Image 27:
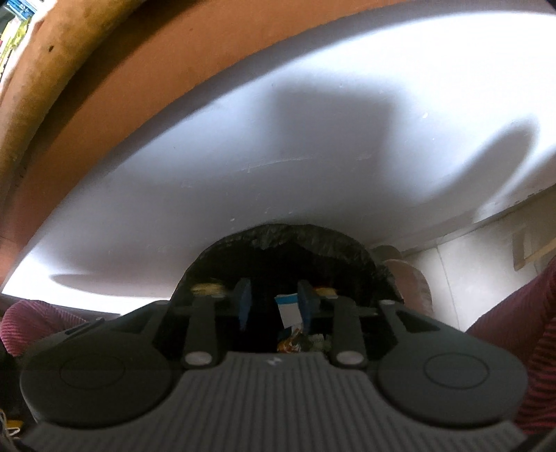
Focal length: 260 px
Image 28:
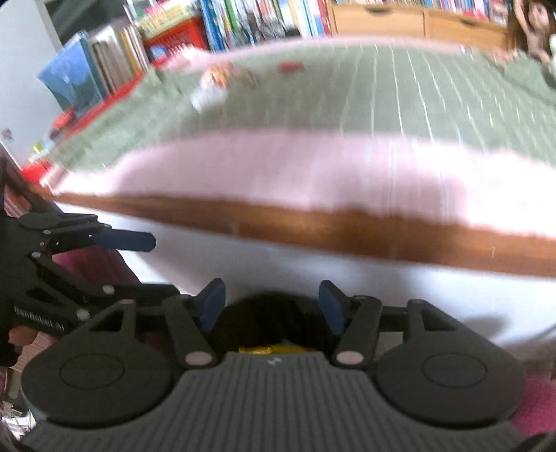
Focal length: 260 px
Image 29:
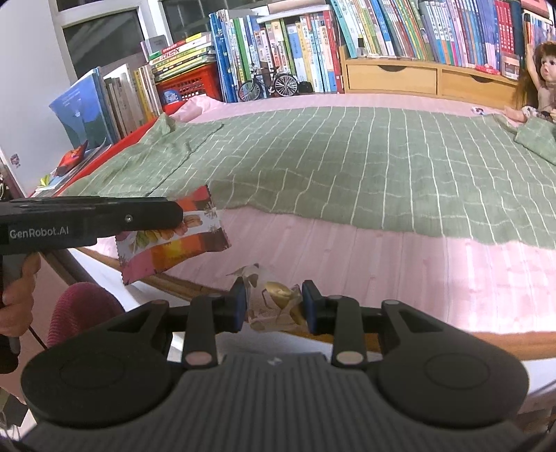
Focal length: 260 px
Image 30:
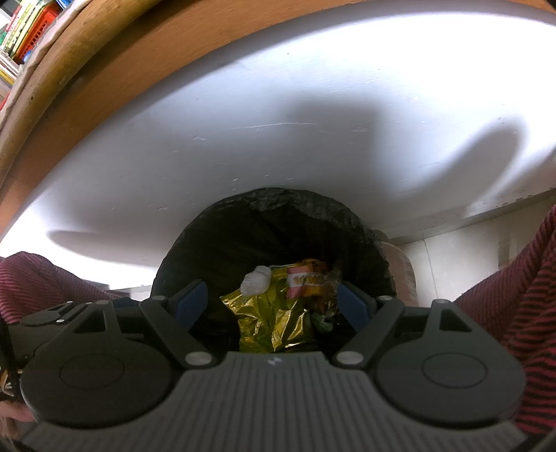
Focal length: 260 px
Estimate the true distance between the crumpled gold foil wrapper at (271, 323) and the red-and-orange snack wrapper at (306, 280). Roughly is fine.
Approximately 8 centimetres.

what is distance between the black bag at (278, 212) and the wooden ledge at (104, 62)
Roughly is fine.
Approximately 22 centimetres.

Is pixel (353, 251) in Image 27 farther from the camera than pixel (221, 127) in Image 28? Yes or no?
No.

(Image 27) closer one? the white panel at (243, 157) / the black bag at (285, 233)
The white panel.

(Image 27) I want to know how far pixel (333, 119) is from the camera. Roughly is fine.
Approximately 15 centimetres.

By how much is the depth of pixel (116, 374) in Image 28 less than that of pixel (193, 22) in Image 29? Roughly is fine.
78 centimetres.

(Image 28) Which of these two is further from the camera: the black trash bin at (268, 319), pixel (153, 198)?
The black trash bin at (268, 319).

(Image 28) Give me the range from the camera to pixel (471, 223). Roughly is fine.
Approximately 14 centimetres.

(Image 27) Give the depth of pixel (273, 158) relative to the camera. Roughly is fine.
Approximately 18 centimetres.

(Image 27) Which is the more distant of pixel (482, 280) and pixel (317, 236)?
Pixel (482, 280).

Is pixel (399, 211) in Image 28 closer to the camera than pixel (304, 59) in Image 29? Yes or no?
Yes.

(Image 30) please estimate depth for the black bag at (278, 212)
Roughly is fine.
Approximately 29 centimetres.

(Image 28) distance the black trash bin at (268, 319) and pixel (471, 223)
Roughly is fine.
Approximately 37 centimetres.

